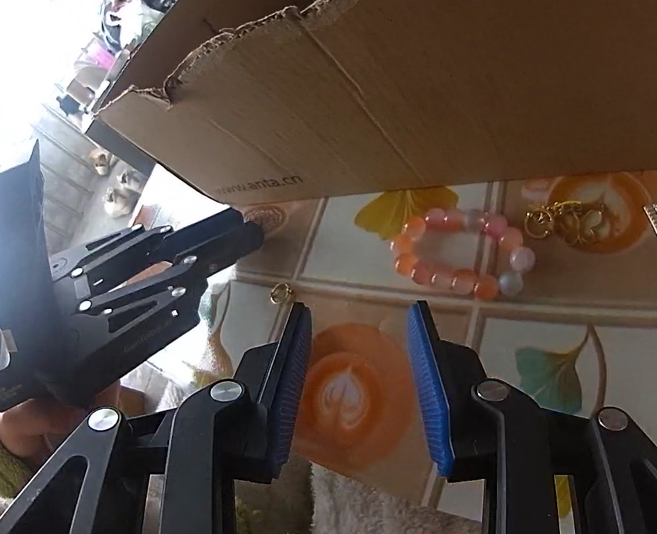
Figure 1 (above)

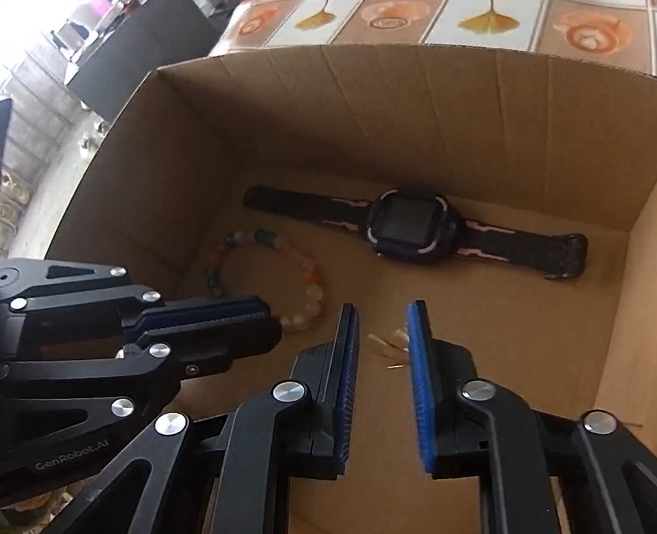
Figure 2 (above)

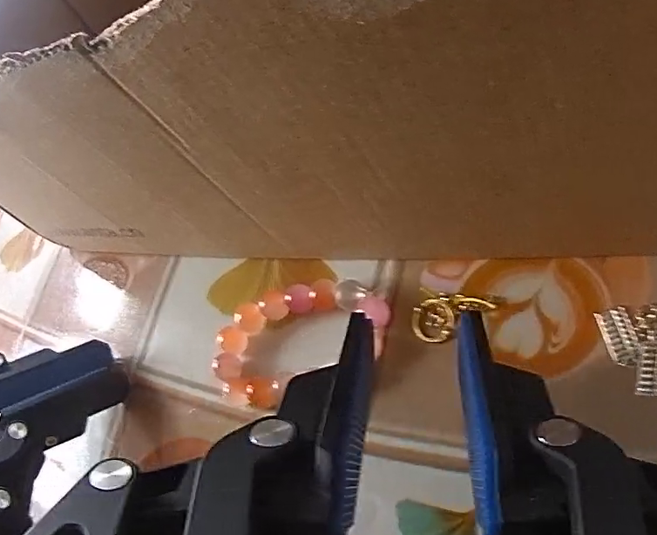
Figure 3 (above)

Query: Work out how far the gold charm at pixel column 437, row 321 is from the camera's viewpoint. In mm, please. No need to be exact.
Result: 151
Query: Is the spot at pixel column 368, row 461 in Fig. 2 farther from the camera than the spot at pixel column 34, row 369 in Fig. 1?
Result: Yes.
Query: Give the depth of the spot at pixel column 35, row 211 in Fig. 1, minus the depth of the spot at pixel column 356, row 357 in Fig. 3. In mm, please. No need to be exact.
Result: 22
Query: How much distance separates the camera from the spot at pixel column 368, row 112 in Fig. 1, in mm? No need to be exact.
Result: 144
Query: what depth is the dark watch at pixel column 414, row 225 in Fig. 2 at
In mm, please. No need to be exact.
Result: 209
